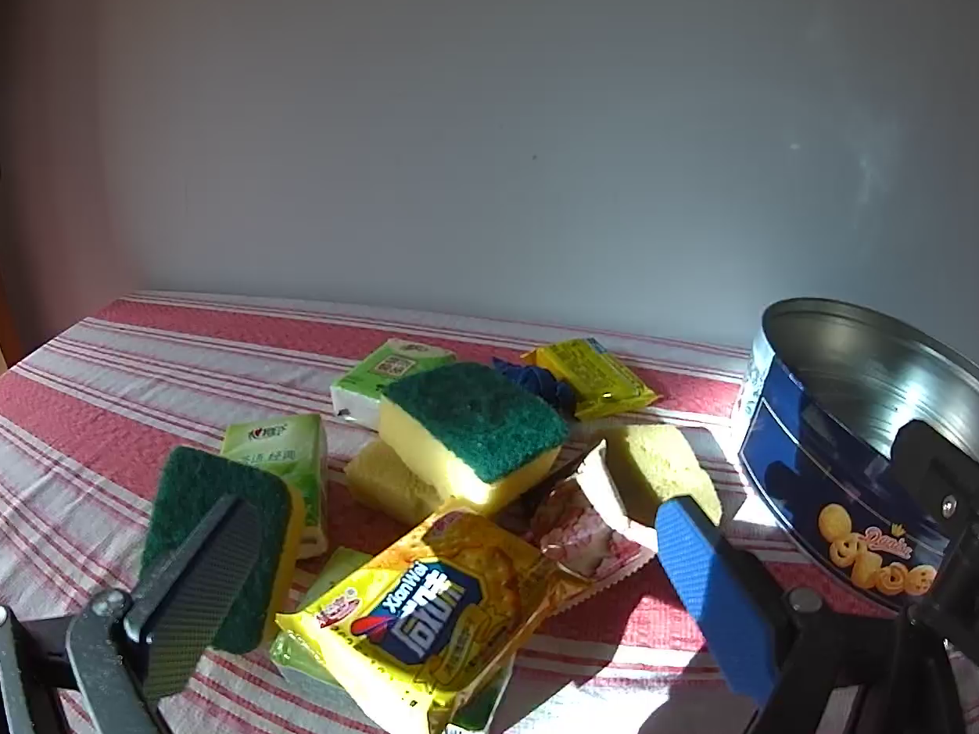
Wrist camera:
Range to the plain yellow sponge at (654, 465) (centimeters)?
23.4 centimeters

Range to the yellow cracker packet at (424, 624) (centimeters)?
13.2 centimeters

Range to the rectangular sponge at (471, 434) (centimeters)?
20.6 centimeters

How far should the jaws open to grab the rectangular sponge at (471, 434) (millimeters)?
82 millimeters

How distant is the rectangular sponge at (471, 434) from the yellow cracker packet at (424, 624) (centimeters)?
9.0 centimeters

